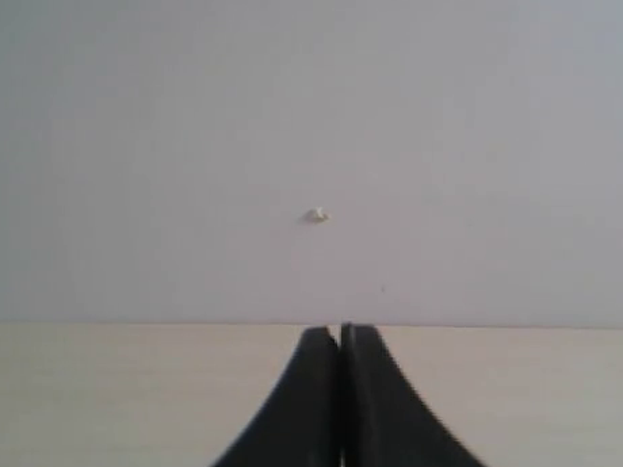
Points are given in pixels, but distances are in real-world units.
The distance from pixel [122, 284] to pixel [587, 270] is 0.517 metres.
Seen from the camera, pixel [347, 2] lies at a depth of 0.616 metres.
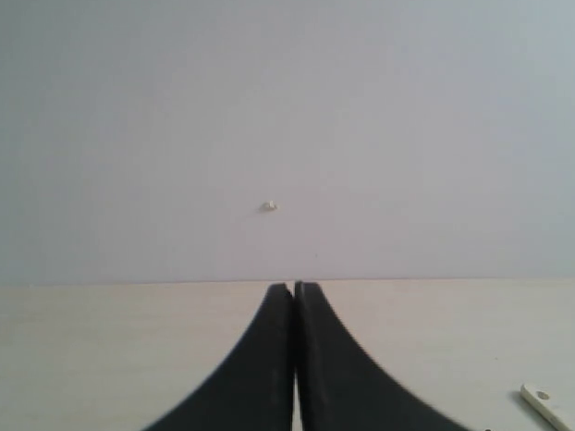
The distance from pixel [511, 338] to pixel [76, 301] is 0.593 metres.
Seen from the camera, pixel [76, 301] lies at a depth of 0.626 metres.
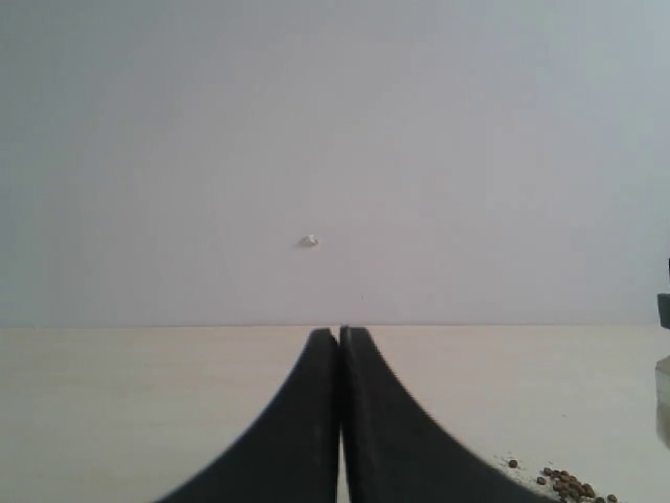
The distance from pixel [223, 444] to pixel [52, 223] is 0.342 metres.
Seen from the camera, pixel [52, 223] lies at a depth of 0.618 metres.
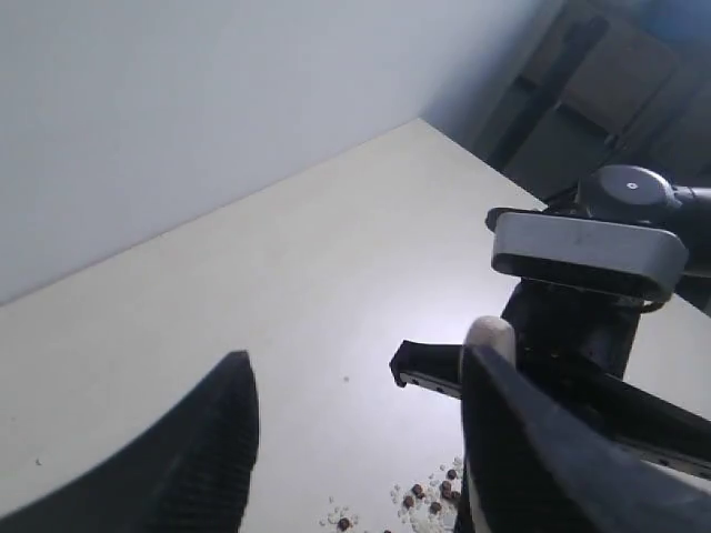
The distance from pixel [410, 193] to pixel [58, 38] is 0.573 metres.
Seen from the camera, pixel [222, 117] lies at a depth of 0.479 metres.
